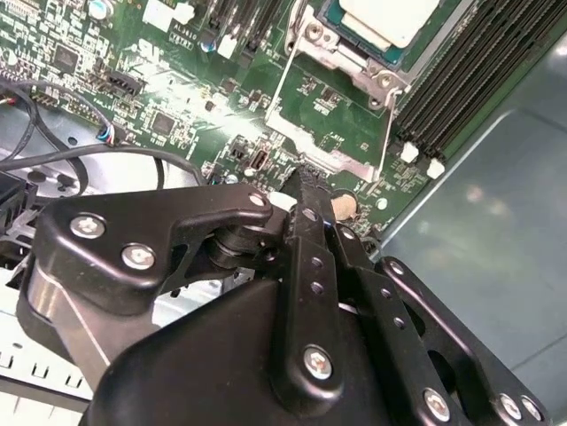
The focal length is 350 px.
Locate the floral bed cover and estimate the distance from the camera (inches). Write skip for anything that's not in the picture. skip
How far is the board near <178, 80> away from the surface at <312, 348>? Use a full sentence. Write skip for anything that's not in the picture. Going straight from the board near <178, 80> to the surface at <312, 348> covers 6.8 in.
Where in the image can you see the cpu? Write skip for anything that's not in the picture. <390, 18>
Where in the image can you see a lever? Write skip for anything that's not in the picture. <276, 89>
